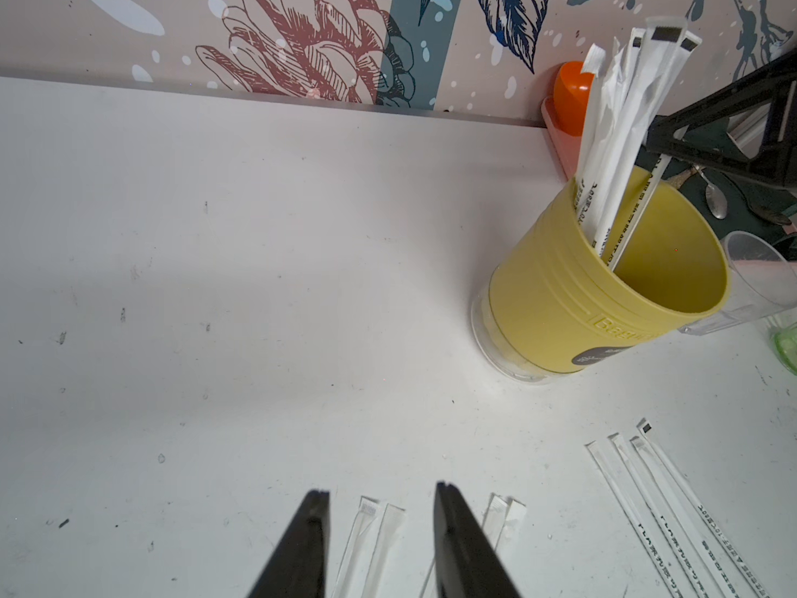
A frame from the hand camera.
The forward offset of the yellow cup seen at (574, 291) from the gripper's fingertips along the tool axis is 14.5 centimetres.
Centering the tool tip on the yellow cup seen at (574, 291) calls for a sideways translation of 12.1 centimetres to the right.
